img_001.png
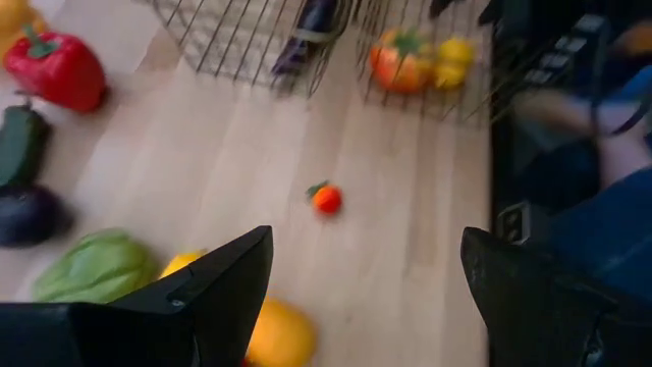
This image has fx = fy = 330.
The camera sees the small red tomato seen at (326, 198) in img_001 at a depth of 34.7cm.
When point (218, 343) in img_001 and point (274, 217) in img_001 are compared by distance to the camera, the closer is point (218, 343) in img_001.
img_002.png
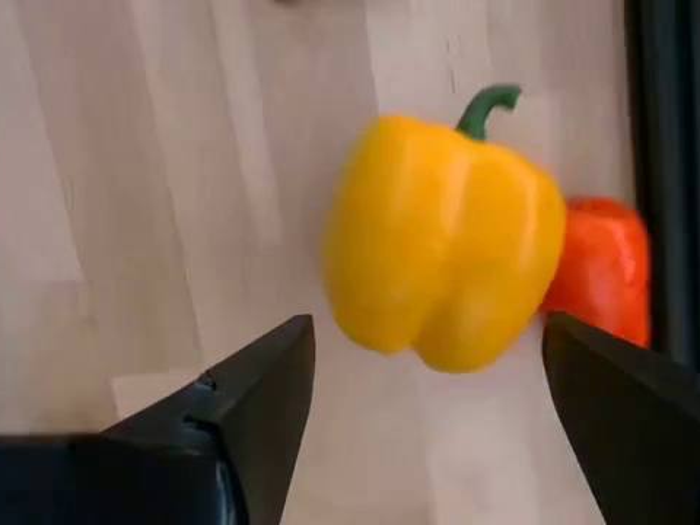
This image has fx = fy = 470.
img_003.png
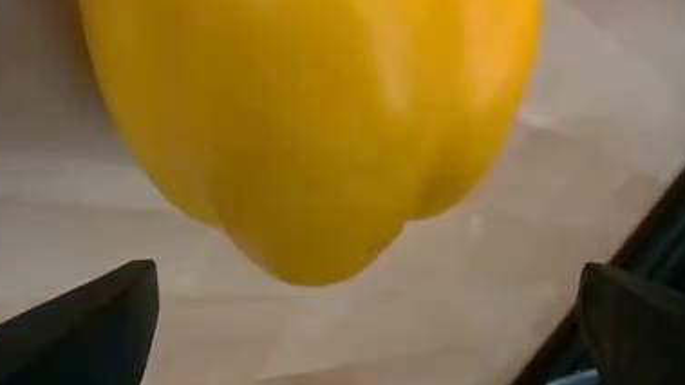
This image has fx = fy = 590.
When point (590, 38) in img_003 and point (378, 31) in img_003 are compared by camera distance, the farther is point (590, 38) in img_003.
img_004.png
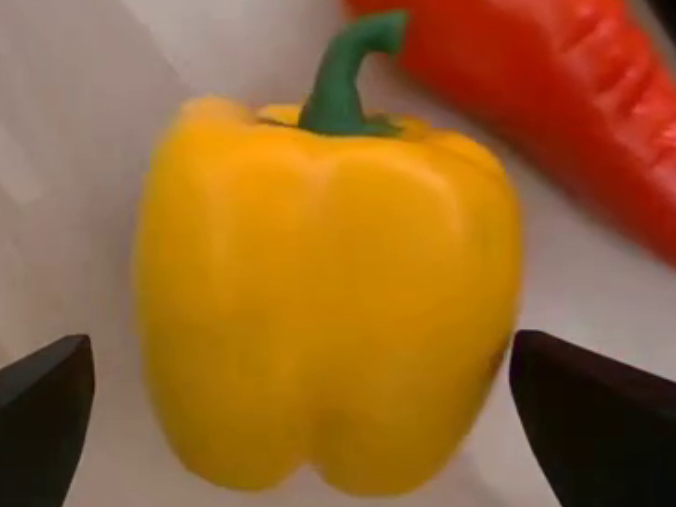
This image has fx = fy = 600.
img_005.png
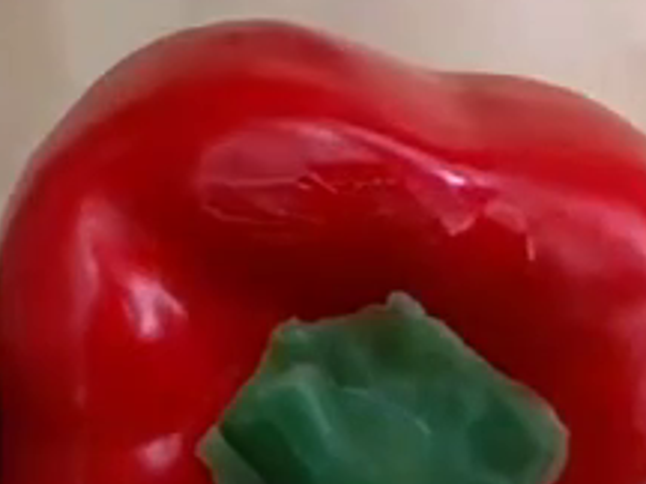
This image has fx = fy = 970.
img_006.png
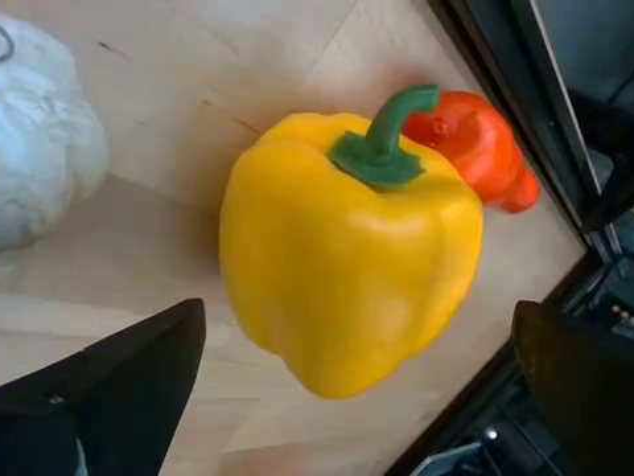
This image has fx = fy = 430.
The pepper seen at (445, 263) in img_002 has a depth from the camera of 12.9cm.
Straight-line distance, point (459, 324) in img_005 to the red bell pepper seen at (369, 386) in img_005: 0.9cm.
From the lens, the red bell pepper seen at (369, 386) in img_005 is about 8.2cm away.
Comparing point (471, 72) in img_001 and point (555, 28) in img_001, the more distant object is point (471, 72) in img_001.
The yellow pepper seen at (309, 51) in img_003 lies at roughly 7.8cm from the camera.
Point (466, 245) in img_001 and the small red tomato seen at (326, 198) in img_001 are 25.3cm apart.
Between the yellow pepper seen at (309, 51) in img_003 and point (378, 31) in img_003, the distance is 1.0cm.
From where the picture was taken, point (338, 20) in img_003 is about 7.6cm away.
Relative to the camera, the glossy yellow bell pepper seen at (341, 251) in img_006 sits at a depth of 9.9cm.
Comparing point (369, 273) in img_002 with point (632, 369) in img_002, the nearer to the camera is point (632, 369) in img_002.
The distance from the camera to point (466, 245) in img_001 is 9.7cm.
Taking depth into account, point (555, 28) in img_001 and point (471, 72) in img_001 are 16.5cm apart.
